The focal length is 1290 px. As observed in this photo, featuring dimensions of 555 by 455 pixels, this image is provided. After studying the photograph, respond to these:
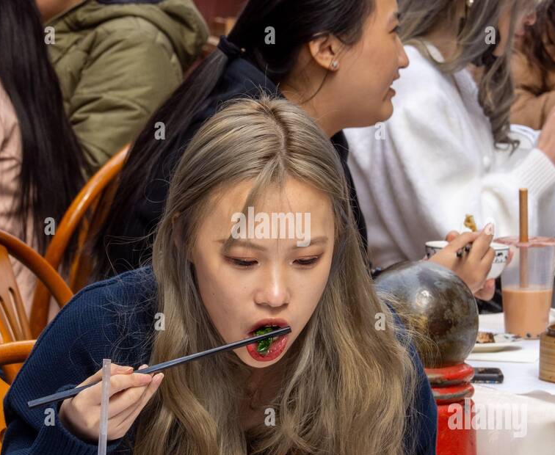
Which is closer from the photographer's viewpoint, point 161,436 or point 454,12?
point 161,436

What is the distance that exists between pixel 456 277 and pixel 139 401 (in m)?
1.04

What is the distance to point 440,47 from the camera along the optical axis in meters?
3.71

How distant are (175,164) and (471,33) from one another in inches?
50.8

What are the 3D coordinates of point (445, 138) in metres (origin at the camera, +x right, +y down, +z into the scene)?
(0.46, -0.24, 3.54)

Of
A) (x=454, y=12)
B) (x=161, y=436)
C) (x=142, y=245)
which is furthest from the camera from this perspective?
(x=454, y=12)

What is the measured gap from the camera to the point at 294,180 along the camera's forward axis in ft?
5.70

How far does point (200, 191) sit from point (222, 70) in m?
1.14

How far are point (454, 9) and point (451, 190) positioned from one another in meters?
0.54

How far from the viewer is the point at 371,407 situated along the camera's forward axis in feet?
5.79

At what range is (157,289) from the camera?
1.81 m

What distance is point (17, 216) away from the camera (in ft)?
10.7

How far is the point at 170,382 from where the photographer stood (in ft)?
5.61

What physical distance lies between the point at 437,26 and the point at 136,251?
55.4 inches

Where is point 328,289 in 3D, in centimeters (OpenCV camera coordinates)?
(7, 9, 182)

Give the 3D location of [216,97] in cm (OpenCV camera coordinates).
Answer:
(-13, -28, 282)

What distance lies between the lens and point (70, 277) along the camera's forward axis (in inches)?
129

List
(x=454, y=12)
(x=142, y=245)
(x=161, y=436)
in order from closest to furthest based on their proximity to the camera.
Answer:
(x=161, y=436), (x=142, y=245), (x=454, y=12)

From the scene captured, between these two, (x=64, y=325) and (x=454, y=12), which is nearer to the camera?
(x=64, y=325)

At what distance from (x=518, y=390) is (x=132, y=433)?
3.30 ft

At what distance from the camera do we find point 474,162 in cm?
361

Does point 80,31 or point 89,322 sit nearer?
point 89,322

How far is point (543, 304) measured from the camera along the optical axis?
2.88 metres
